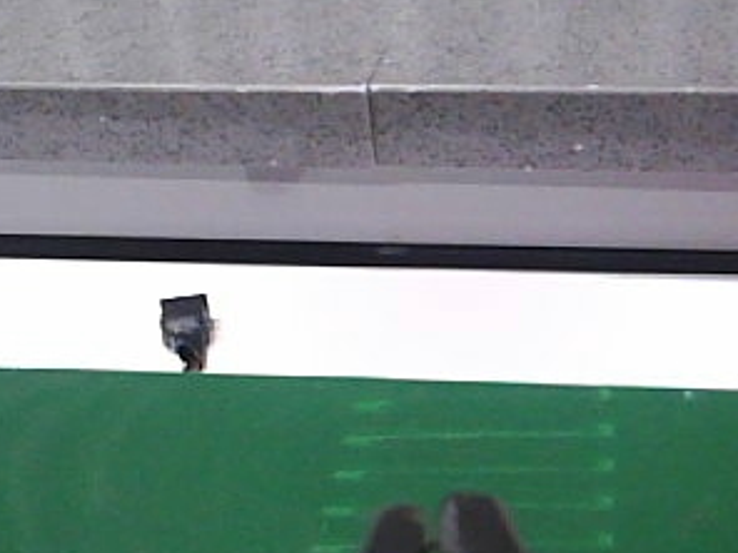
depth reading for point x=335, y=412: 37.6 centimetres
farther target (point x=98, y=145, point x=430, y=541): point x=98, y=145
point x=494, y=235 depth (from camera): 57.0 centimetres
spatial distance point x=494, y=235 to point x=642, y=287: 7.2 centimetres
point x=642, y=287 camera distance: 54.5 centimetres
